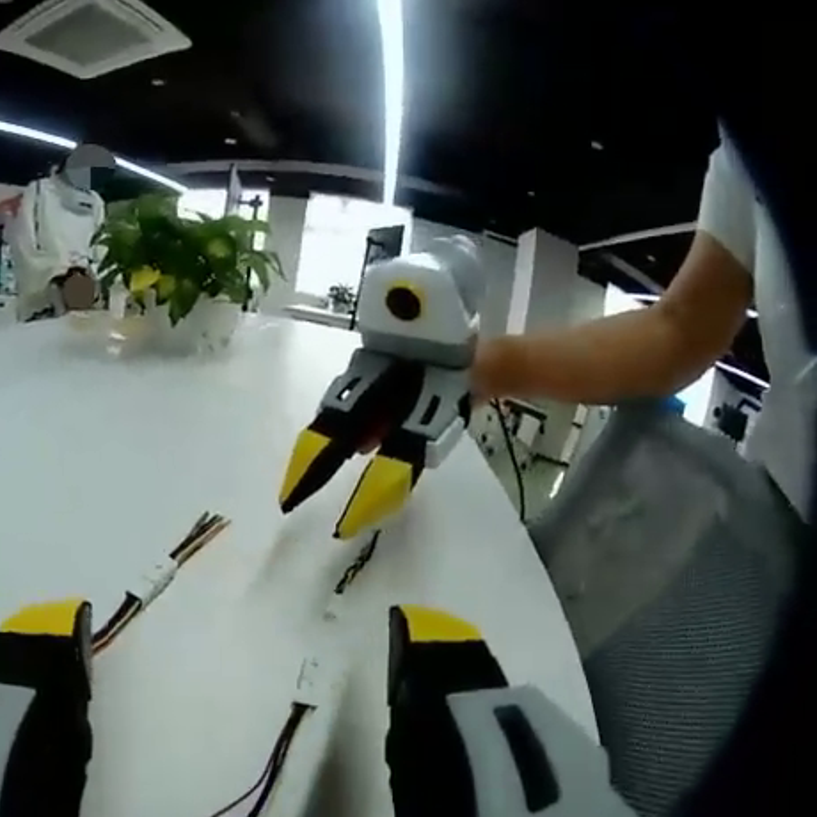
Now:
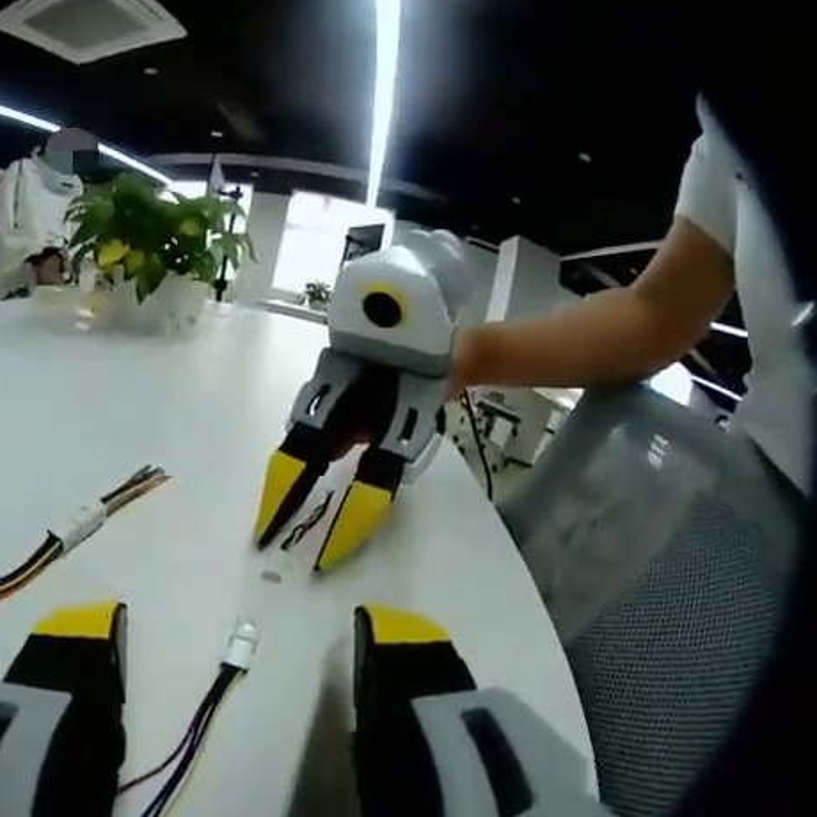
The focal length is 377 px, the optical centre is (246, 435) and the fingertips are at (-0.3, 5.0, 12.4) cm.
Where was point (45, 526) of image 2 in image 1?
[118, 583]
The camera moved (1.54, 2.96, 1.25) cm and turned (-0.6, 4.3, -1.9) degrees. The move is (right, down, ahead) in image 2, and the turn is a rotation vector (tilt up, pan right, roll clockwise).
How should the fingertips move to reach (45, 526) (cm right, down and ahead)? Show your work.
In image 1: (118, 583)
Lens distortion: too large to triangulate
Depth by eye ≈ 16.6 cm
Right of the camera ≈ -10.1 cm
Down from the camera ≈ 4.6 cm
Offset = (right, down, depth) − fingertips = (-10.1, 4.6, 16.6) − (-0.3, 5.0, 12.4) = (-9.8, -0.4, 4.2) cm
Between the fingers? no
